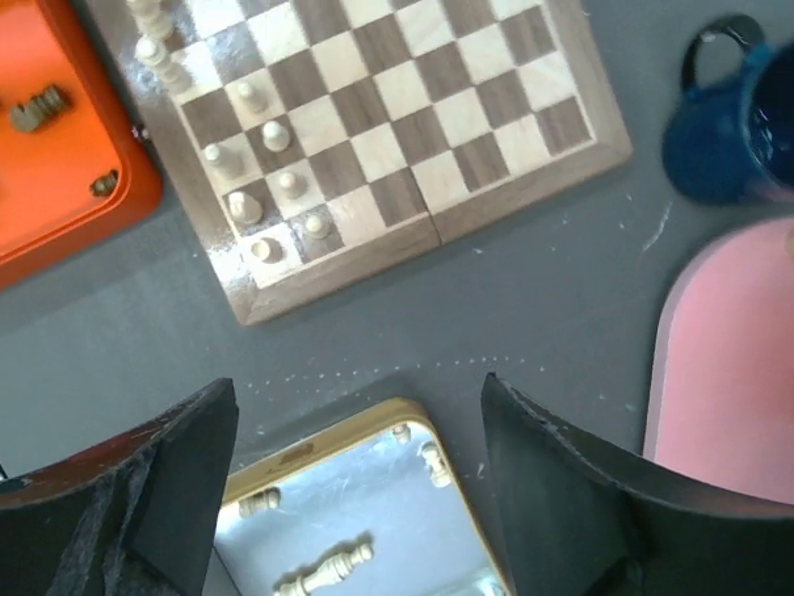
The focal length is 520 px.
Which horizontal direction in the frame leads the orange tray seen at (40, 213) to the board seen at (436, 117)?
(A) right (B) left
A
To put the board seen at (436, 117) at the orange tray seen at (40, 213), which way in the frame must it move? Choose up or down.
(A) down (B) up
A
